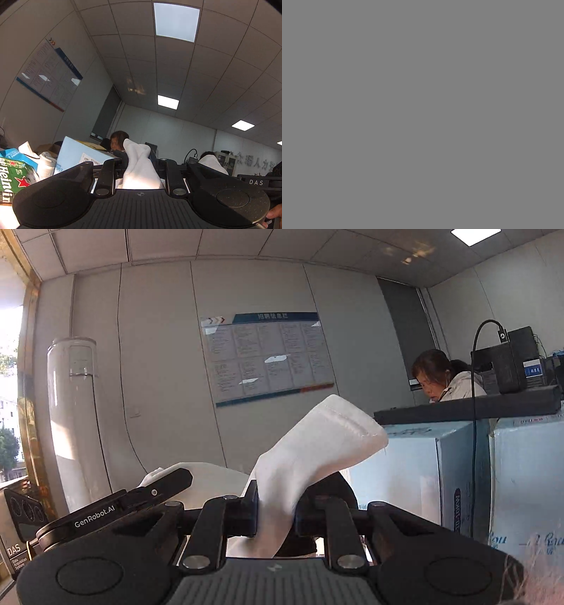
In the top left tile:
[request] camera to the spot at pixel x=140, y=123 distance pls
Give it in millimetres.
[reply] The spot at pixel x=140, y=123 appears at a camera distance of 4285 mm.
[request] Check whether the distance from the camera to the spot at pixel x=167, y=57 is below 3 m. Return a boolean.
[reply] True
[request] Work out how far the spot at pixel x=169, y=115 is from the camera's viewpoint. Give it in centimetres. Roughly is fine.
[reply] From where the picture was taken, the spot at pixel x=169, y=115 is about 422 cm away.
